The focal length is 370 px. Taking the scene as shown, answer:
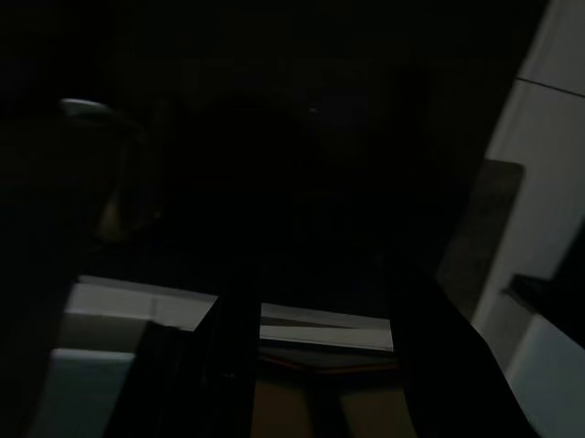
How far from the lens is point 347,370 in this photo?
0.809m

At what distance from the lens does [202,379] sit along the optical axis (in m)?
0.069

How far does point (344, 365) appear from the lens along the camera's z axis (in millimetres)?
810

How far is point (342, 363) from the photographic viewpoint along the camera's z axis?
80.8 centimetres
